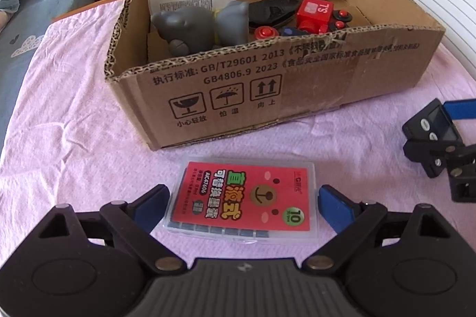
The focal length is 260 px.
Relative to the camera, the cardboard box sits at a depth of 0.148 metres.
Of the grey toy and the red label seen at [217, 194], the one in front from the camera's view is the red label.
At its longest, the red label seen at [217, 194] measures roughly 0.075 metres.
